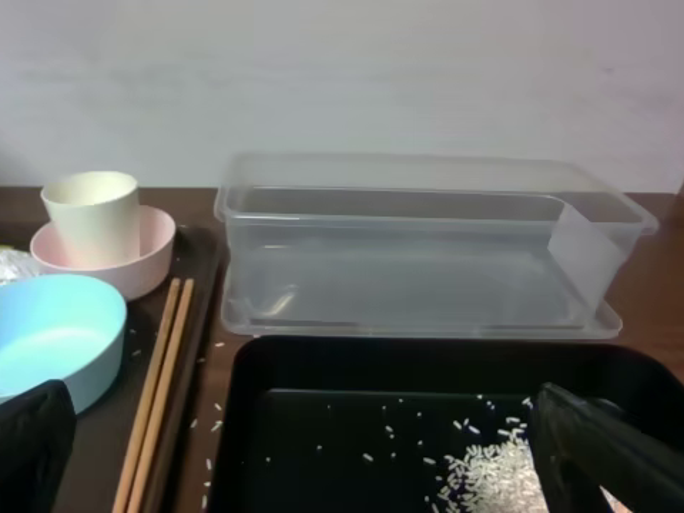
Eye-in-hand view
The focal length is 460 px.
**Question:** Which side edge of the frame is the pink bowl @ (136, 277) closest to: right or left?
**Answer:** Left.

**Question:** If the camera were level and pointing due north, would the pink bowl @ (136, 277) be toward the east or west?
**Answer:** West.

